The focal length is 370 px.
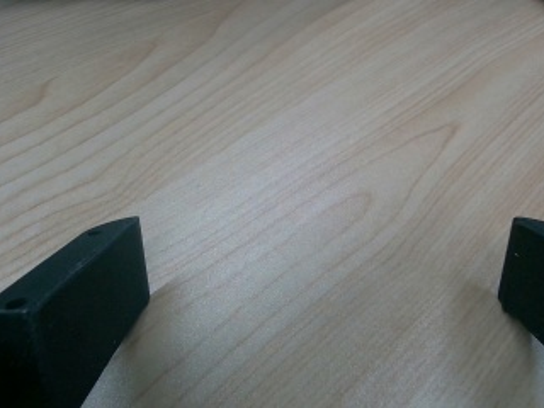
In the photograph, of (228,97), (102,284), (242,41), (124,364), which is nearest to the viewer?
(102,284)

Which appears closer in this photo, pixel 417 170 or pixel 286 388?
pixel 286 388

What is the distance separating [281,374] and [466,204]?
0.261 feet

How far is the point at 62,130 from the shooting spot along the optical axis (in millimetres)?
148

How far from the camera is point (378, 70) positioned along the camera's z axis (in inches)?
6.48

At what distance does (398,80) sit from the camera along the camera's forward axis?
15.9cm

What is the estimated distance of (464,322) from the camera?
9.6 cm

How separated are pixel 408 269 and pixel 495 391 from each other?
36 mm

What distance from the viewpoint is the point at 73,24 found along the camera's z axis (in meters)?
0.198

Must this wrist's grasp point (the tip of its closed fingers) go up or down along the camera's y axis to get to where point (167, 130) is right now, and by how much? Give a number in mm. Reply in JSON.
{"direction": "up", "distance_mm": 36}

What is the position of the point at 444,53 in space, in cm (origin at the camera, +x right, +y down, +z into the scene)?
(8.3, -7.2, 17.2)

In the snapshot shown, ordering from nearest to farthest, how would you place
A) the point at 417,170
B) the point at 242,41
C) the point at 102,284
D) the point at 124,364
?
the point at 102,284 < the point at 124,364 < the point at 417,170 < the point at 242,41

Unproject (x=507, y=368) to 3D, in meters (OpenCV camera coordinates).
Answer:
(0.059, 0.041, 0.088)

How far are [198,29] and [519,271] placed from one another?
17.9 centimetres

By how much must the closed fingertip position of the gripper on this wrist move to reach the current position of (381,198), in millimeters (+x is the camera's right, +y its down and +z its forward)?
(21, -10, 8)

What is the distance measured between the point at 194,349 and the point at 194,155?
0.069 meters

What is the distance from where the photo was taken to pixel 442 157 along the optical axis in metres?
0.131

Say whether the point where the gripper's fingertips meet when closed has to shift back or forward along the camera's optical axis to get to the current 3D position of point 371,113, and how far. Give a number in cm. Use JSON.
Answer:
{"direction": "forward", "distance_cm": 3.4}

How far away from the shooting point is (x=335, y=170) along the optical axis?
5.09 inches

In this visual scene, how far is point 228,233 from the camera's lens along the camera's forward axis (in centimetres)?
11.6

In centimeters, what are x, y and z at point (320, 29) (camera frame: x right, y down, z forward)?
(2.5, -8.9, 18.8)

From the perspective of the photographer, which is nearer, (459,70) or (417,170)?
(417,170)

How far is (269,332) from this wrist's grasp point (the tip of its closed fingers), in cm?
3.5

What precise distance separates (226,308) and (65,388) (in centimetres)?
4.6

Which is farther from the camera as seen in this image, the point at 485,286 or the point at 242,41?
the point at 242,41

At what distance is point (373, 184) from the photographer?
12.5 centimetres
